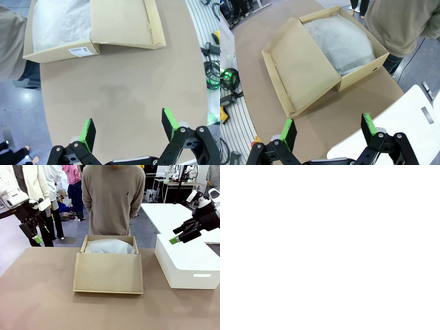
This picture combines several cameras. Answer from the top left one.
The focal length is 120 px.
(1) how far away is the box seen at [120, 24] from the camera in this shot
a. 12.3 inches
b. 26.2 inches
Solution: a. 12.3 inches
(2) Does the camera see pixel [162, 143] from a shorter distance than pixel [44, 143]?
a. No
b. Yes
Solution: b. Yes
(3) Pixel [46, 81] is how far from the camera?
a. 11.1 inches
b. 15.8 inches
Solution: b. 15.8 inches
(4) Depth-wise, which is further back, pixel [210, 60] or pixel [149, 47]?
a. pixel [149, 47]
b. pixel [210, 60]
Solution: b. pixel [210, 60]
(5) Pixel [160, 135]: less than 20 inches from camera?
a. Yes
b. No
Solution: a. Yes
